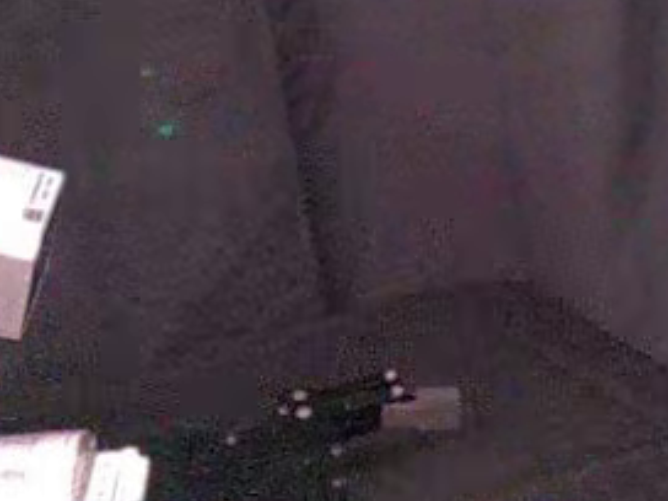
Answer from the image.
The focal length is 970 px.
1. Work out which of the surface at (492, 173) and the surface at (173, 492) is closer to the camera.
The surface at (173, 492)
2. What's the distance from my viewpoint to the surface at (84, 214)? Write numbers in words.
Thirty-two inches
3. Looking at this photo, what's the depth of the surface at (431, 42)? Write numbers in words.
Thirty-two inches
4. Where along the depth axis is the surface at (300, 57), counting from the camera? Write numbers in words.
Thirty-two inches
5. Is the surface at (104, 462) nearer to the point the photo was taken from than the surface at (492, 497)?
Yes
